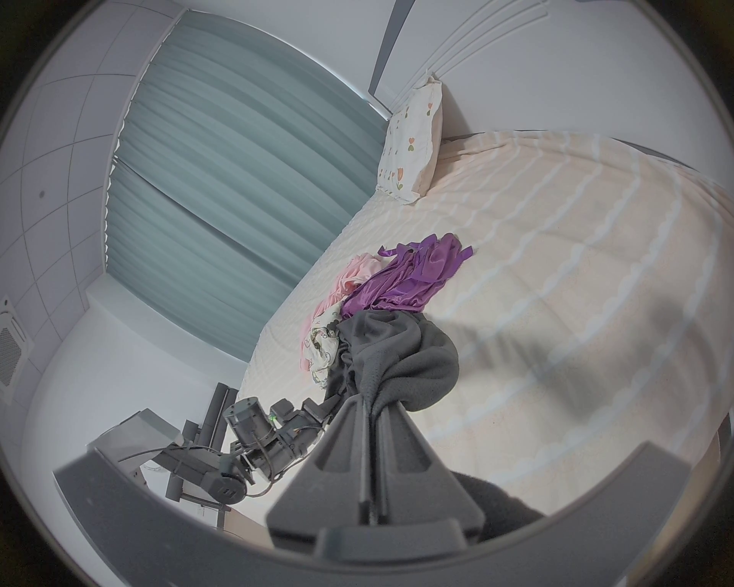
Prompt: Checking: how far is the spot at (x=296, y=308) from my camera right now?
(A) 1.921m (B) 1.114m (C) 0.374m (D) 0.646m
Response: B

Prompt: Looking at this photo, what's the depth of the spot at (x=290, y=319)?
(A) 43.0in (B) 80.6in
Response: A

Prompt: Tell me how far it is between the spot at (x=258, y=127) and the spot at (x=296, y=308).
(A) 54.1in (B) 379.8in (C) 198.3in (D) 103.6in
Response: A

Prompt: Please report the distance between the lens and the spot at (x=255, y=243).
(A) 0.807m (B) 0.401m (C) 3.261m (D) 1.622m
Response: D

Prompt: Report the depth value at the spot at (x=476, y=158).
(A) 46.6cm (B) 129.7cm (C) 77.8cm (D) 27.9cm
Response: A

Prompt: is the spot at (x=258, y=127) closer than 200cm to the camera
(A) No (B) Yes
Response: B

